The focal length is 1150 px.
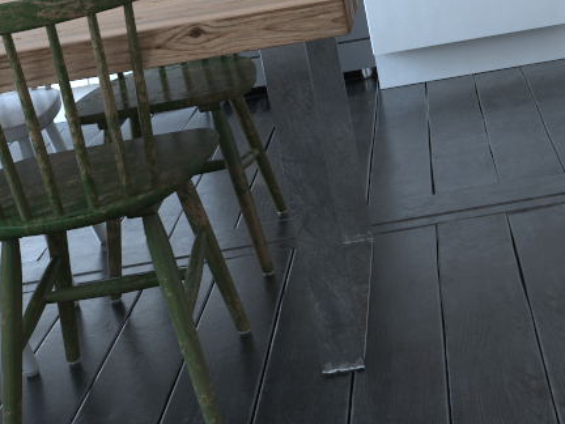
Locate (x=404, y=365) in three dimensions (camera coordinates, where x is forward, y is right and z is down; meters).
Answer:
(2.20, 0.23, 0.28)

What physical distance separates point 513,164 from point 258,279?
813mm

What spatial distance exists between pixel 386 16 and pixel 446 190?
1152 mm

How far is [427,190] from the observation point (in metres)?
3.06

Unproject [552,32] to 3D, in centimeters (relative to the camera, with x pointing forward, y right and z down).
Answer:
(402, 96, -63)

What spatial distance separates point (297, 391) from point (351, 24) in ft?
2.30

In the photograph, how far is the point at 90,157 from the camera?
230cm

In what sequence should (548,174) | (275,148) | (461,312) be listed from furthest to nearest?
(275,148)
(548,174)
(461,312)

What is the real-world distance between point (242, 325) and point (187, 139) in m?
0.42

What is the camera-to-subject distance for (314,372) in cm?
226

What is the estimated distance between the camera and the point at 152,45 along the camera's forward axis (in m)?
1.90

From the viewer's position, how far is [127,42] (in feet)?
6.24

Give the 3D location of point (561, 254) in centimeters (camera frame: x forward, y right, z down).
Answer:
(250, 60, 10)

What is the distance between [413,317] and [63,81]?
0.89 m

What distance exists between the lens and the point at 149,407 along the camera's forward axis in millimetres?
2281

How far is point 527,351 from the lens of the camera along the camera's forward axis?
215cm

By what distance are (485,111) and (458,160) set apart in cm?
43

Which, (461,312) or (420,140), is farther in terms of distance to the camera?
(420,140)

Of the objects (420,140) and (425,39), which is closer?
(420,140)

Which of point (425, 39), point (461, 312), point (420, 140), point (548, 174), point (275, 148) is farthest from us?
point (425, 39)

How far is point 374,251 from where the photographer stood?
9.00ft

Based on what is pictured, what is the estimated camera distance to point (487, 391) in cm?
205
